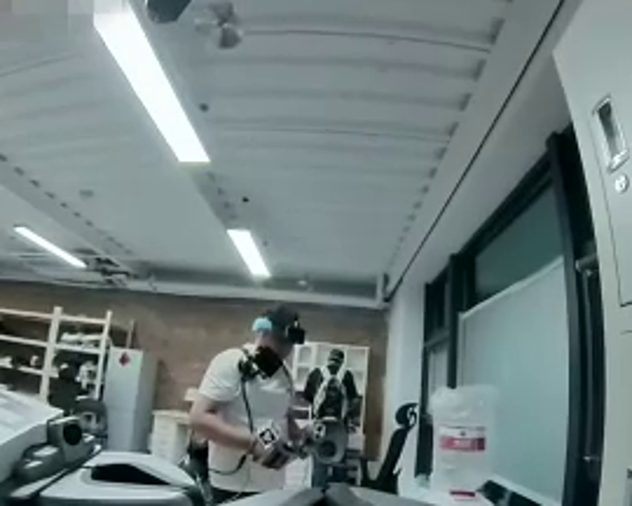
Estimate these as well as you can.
**Question:** Identify the one closer to the camera: pixel (513,357) or pixel (90,17).
**Answer:** Pixel (90,17).

**Question:** Can you estimate how far pixel (534,446) is from pixel (90,17)?
**Answer:** 2.78 m.

**Question:** Give me the range from the camera to pixel (76,24).
**Answer:** 1.56 m.

**Question:** I need to know which is nearer the camera, pixel (59,329) or pixel (146,165).
**Answer:** Pixel (146,165).

**Question:** What's the depth of pixel (239,10) in this frame?
**Answer:** 1.55 m.

